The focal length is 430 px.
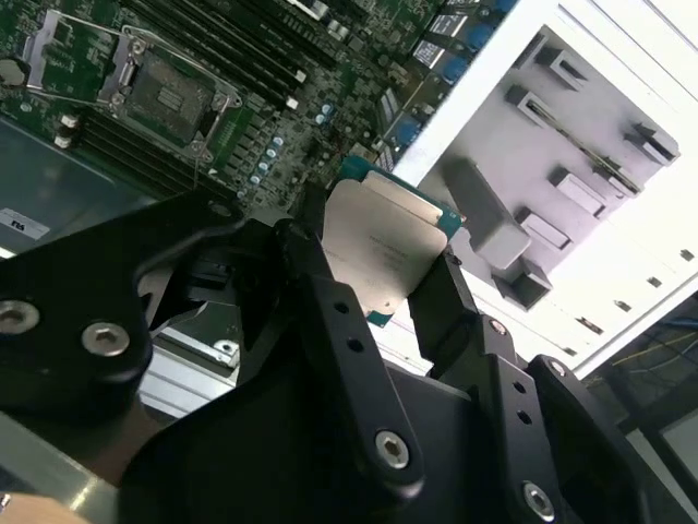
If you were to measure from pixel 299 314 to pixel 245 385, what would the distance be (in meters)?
0.018

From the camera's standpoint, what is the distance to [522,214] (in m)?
0.411

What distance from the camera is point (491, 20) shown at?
221 mm

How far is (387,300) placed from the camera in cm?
15.3

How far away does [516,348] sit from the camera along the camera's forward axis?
0.510m

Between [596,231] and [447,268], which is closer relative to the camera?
[447,268]

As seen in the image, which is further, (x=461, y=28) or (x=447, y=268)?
(x=461, y=28)

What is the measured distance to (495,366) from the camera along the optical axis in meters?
0.095

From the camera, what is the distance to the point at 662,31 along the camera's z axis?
0.344 meters

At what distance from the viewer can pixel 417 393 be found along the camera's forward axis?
84mm

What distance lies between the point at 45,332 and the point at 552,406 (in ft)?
0.342

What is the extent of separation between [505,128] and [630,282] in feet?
0.771

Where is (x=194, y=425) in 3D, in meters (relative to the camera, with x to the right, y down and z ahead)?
(-0.022, 0.024, 0.062)

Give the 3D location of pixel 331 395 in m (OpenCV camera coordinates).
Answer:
(-0.003, 0.021, 0.068)

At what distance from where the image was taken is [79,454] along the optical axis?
5.5cm

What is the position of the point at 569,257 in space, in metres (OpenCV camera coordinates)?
(0.232, -0.003, 0.447)

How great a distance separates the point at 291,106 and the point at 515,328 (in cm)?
34.7

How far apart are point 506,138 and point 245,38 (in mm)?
234

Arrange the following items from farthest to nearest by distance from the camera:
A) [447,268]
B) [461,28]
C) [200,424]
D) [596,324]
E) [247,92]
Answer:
[596,324] → [247,92] → [461,28] → [447,268] → [200,424]

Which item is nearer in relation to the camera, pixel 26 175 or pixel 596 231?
pixel 26 175

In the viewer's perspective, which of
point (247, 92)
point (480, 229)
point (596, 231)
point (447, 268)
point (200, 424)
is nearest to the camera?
point (200, 424)

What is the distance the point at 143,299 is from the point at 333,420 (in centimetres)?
4.6

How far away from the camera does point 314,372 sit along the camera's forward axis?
0.245 ft
